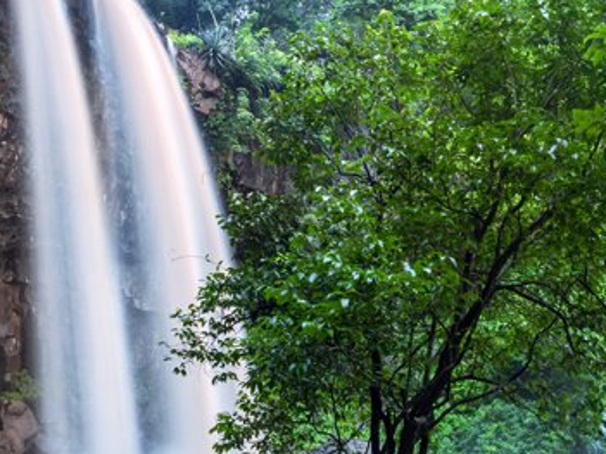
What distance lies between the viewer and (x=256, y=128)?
8.26 metres

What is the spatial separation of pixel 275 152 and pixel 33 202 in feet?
25.7

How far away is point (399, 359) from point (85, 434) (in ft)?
31.9

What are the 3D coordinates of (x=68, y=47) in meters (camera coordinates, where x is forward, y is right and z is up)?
(15.19, -3.94, 3.00)

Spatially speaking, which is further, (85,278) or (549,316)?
(85,278)

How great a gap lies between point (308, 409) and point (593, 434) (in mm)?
2374

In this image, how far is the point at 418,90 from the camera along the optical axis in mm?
7744

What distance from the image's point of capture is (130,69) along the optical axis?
16.0 metres

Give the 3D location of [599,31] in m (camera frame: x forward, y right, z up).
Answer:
(5.21, 1.76, 1.15)

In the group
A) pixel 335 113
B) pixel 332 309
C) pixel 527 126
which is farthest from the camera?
pixel 335 113

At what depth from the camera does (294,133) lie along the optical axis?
8.08 m

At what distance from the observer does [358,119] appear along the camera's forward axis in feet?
26.5

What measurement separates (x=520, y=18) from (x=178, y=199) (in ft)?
32.1

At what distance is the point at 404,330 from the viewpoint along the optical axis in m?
6.61

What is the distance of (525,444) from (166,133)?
1230cm

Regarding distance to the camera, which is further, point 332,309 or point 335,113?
point 335,113

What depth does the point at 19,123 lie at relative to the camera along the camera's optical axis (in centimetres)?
1414

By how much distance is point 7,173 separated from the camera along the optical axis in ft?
46.5

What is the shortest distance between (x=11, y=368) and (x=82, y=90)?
495 cm

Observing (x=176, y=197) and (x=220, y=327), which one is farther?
(x=176, y=197)

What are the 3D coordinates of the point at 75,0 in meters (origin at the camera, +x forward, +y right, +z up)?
(15.65, -3.92, 3.88)

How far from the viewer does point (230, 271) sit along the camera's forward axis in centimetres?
750

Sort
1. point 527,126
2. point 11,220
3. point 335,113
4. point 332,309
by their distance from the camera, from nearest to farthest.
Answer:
point 332,309 < point 527,126 < point 335,113 < point 11,220
